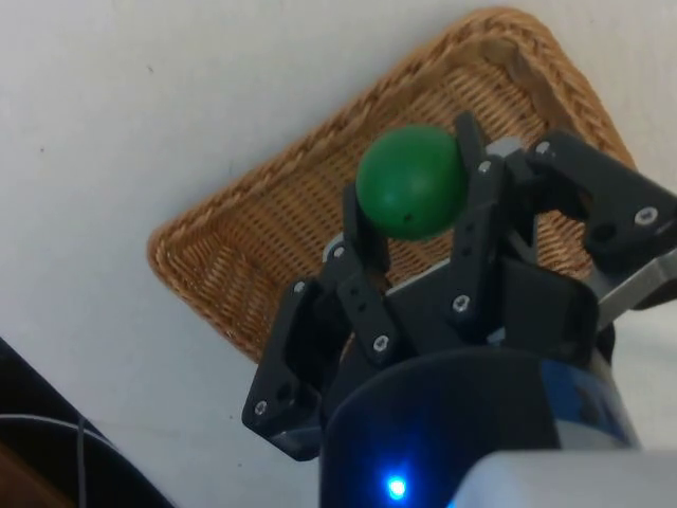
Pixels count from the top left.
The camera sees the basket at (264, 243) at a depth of 19.0 inches.
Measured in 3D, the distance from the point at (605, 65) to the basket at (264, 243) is 10.1 inches.
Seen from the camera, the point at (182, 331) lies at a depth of 22.9 inches.
